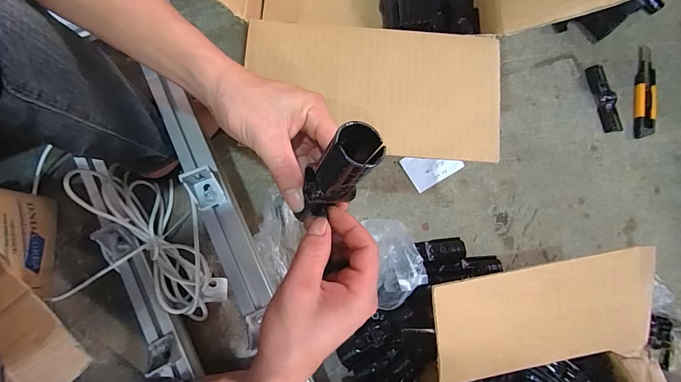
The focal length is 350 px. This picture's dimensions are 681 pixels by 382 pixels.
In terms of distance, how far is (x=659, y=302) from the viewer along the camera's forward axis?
1.755ft

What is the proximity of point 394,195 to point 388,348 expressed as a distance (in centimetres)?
24.4

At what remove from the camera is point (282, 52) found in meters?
0.355

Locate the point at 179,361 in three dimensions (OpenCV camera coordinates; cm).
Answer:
(-22.7, 24.0, 49.1)

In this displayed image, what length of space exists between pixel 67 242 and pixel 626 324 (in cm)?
82.1

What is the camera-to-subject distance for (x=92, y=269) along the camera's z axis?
555 mm

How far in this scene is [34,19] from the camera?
262 millimetres

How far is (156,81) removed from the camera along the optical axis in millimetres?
479

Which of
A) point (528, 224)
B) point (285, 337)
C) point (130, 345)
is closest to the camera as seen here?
point (285, 337)

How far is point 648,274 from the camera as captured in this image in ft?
1.338

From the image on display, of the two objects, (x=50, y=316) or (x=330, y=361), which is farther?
(x=330, y=361)

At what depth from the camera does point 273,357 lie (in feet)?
0.788

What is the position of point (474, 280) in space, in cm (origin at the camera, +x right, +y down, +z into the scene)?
(14.6, 9.8, 38.1)

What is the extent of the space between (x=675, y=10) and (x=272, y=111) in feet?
2.940

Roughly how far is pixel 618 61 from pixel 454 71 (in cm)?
52.9

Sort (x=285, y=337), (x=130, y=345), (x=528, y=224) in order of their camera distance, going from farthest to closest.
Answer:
(x=528, y=224) > (x=130, y=345) > (x=285, y=337)

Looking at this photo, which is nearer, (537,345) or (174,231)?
(537,345)

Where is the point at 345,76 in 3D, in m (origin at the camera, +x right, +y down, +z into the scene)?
(0.006, -0.116, 0.352)

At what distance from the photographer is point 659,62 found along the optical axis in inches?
26.14

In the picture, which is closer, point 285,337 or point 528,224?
point 285,337

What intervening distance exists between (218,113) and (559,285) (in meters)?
0.406

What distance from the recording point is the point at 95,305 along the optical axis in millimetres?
550

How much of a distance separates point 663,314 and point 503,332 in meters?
0.360
